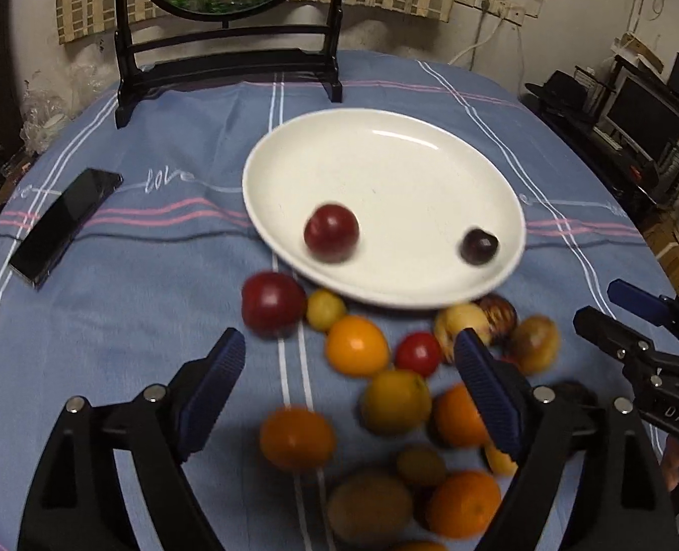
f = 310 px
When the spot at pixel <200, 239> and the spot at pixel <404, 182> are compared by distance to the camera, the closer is the spot at pixel <200, 239>.
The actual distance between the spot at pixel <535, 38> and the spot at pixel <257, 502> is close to sixty-two inches.
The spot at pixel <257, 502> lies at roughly five inches from the camera.
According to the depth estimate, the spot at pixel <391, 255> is nine inches from the camera.
